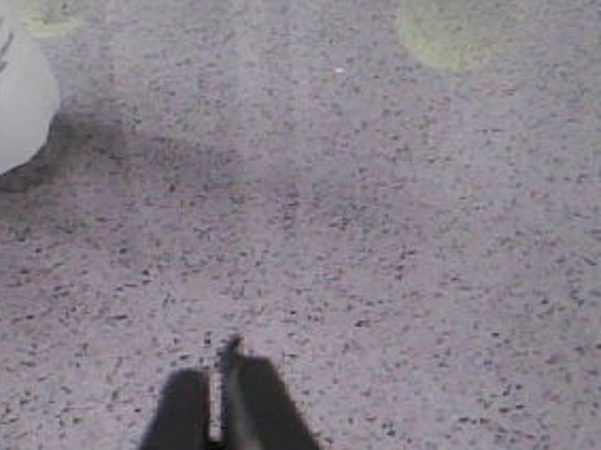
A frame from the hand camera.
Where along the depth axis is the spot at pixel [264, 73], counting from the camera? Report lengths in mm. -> 503 mm
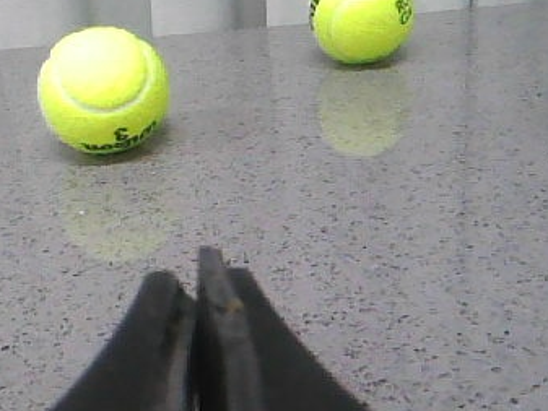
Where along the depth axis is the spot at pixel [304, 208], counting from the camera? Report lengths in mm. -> 359 mm
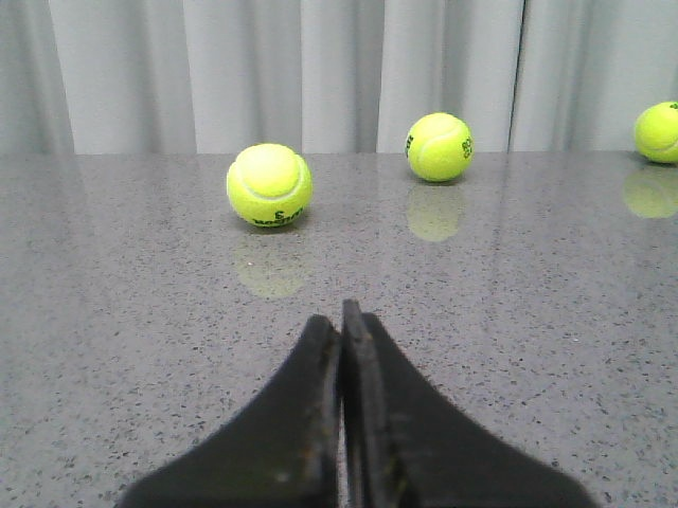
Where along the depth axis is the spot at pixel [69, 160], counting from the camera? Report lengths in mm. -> 691 mm
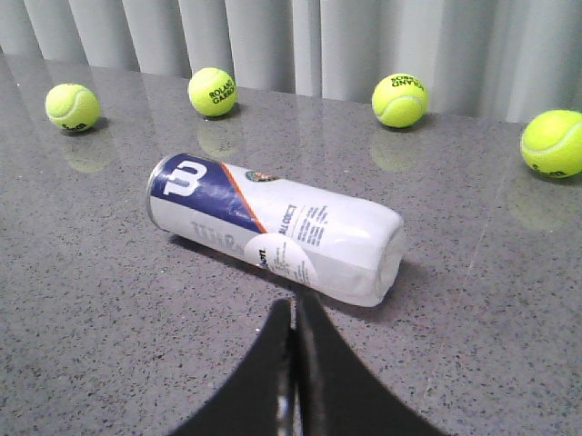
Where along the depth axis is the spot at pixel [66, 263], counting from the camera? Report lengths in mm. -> 395 mm
